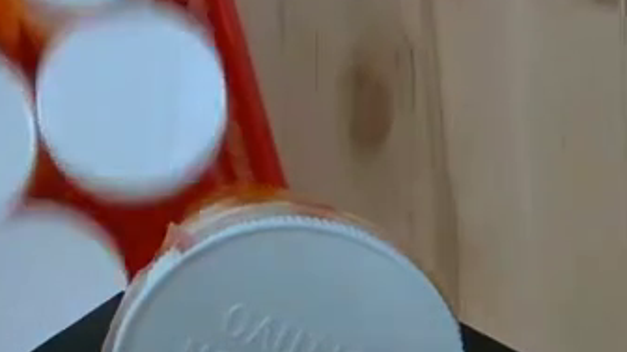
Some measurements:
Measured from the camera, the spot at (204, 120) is 14 centimeters away.
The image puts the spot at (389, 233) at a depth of 24 centimeters.
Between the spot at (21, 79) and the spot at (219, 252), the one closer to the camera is the spot at (219, 252).
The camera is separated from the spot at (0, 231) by 13 centimeters.
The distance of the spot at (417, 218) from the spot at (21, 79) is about 16 centimeters.
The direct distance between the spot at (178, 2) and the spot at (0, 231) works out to 8 centimeters.
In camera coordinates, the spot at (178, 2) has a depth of 16 centimeters.
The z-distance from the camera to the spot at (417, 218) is 24 centimeters.
